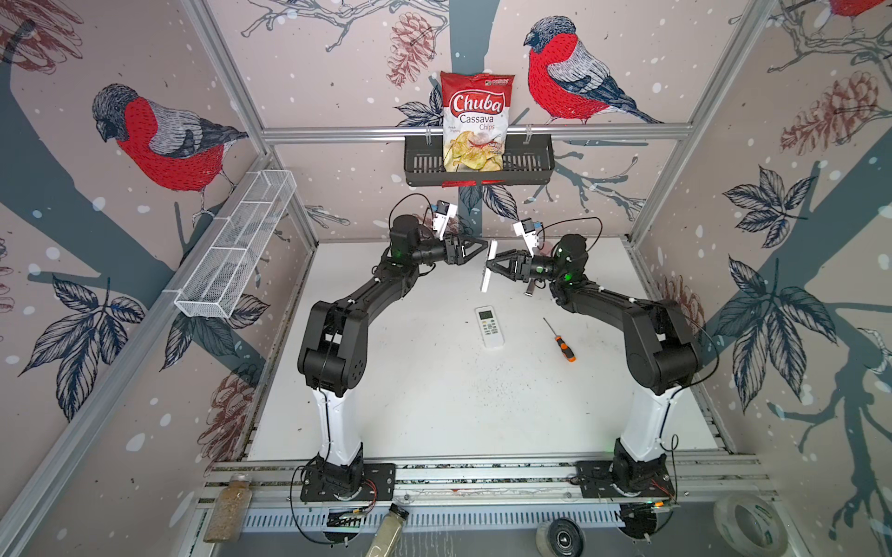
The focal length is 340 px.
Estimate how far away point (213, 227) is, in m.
0.76
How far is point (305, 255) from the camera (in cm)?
126.0
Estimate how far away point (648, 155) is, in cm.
102.3
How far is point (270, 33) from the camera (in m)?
0.79
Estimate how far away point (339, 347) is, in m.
0.53
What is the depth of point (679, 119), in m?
0.93
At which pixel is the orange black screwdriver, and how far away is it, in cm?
(567, 353), 93.2 cm
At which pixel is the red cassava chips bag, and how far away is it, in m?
(476, 107), 0.843 m
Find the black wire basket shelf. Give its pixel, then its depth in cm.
(529, 160), 96.5 cm
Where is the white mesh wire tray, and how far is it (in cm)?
(213, 290), 70.9 cm
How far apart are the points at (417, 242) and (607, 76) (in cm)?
65.3
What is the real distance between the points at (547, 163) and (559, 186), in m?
0.20
